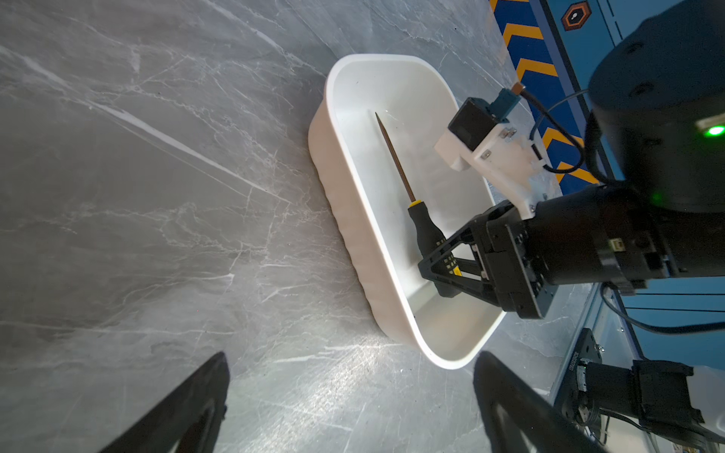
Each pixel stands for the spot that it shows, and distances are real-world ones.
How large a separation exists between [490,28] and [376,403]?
664 millimetres

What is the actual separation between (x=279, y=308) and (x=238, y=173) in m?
0.10

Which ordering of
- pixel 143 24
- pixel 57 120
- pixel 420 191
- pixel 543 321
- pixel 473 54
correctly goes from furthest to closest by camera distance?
pixel 473 54 > pixel 543 321 > pixel 420 191 > pixel 143 24 > pixel 57 120

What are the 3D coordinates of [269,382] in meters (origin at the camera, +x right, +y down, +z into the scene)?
(-0.061, 0.106, 0.181)

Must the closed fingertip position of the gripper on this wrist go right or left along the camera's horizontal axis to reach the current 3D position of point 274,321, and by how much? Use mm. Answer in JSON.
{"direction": "left", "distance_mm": 60}

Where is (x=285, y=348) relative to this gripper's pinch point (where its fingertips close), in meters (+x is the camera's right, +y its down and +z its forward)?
(-0.052, 0.038, 0.097)

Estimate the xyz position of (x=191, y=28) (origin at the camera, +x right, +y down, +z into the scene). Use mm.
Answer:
(-128, -142, 198)

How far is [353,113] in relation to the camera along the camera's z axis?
0.27 m

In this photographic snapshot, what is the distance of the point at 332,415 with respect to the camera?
0.658 feet

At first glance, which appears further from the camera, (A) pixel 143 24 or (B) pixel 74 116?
(A) pixel 143 24

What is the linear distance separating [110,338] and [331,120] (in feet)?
0.59

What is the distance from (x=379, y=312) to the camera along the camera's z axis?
22.0cm

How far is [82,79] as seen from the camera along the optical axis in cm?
15.6

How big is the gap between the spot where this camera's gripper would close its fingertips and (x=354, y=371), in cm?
14.1

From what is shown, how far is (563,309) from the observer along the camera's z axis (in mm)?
456

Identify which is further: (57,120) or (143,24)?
(143,24)

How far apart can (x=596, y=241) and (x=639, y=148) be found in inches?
2.39

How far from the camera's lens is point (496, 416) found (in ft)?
0.28

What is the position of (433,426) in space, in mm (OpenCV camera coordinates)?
(77, 189, 252)

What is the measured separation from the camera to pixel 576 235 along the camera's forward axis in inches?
6.24

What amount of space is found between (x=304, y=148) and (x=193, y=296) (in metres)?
0.14

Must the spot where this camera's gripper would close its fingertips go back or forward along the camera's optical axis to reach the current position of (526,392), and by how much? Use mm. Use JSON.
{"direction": "back", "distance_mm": 21}

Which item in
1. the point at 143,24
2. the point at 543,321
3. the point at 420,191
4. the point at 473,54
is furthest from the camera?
the point at 473,54

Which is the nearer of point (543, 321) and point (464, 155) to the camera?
point (464, 155)

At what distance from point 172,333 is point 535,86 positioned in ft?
2.62

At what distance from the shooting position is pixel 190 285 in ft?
0.55

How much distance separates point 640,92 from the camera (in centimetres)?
10.7
